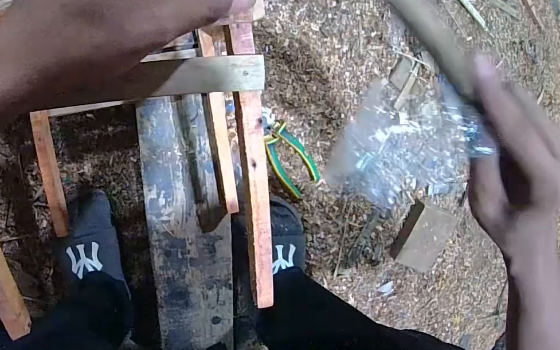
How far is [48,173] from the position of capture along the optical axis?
35.4cm

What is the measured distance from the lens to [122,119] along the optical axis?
469mm

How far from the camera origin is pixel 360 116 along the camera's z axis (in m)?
0.571

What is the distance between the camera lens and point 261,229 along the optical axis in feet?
0.837

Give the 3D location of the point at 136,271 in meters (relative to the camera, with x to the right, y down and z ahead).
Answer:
(-0.219, 0.154, 0.502)

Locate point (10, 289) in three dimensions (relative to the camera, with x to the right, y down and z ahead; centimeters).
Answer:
(-19.9, 9.2, 20.0)

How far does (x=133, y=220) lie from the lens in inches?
19.49

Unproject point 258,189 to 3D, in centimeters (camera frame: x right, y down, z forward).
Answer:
(-1.5, 1.0, 24.3)

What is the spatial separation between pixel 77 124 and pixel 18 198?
15.6 centimetres

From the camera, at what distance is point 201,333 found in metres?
0.498

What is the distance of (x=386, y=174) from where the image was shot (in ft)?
1.948

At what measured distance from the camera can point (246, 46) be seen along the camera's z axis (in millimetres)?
206

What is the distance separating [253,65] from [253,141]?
0.050 meters

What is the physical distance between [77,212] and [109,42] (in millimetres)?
427

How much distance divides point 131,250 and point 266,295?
1.010 feet

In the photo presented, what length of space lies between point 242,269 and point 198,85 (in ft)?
1.342

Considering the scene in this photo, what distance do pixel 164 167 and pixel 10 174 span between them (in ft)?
0.842

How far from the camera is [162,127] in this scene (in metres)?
0.420
